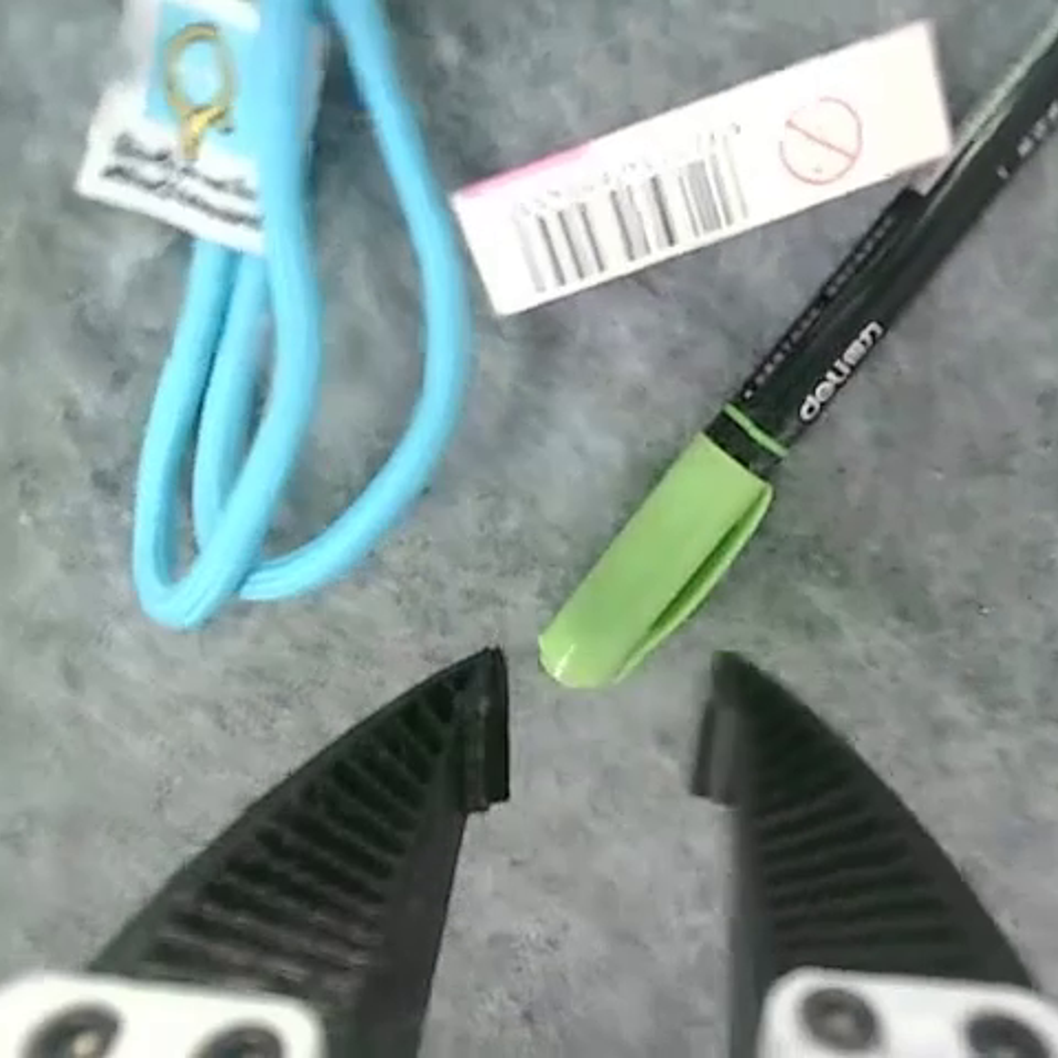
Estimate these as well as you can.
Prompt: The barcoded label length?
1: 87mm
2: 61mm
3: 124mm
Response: 2: 61mm

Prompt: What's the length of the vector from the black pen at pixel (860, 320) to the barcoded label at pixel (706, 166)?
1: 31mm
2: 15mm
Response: 1: 31mm

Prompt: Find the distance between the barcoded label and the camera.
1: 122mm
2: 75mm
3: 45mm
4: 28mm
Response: 1: 122mm

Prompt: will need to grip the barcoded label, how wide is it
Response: 16mm.

